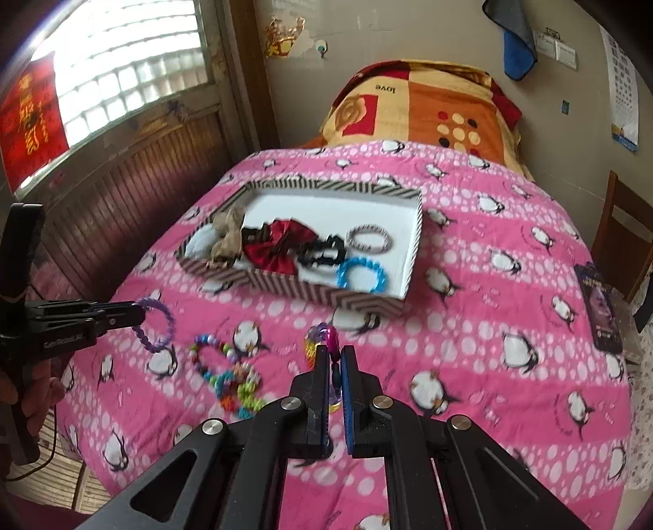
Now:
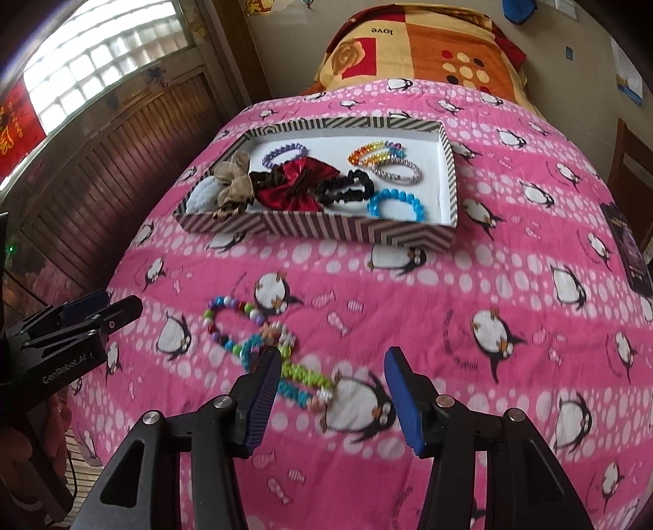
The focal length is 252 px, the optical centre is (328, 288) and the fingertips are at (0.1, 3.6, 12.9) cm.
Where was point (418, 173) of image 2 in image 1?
[388, 243]
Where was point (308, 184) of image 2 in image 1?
[289, 245]
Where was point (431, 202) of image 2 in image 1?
[395, 270]
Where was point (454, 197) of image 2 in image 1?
[411, 270]
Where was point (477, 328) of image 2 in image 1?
[414, 386]
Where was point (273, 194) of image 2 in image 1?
[258, 251]
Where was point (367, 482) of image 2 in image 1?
[302, 501]
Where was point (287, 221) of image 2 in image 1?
[266, 280]
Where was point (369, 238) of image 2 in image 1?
[332, 302]
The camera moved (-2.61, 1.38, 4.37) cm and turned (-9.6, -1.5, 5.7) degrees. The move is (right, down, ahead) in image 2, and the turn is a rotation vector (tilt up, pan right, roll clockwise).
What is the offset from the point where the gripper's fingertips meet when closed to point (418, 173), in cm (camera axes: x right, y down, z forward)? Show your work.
Same point in image 1: (388, 243)
Lens distortion: too large to triangulate
Estimated depth ≈ 26.1 cm
Right of the camera ≈ 10.5 cm
Down from the camera ≈ -13.5 cm
Offset = (right, down, depth) - fingertips = (10.5, -13.5, 26.1) - (0.1, 3.6, 12.9) = (10.4, -17.1, 13.2) cm
Between the fingers? no
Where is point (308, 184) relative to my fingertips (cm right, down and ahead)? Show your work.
Same point in image 1: (289, 245)
Lens distortion: too large to triangulate
Estimated depth ≈ 26.8 cm
Right of the camera ≈ -2.3 cm
Down from the camera ≈ -11.9 cm
Offset = (right, down, depth) - fingertips = (-2.3, -11.9, 26.8) - (0.1, 3.6, 12.9) = (-2.4, -15.5, 13.9) cm
Between the fingers? no
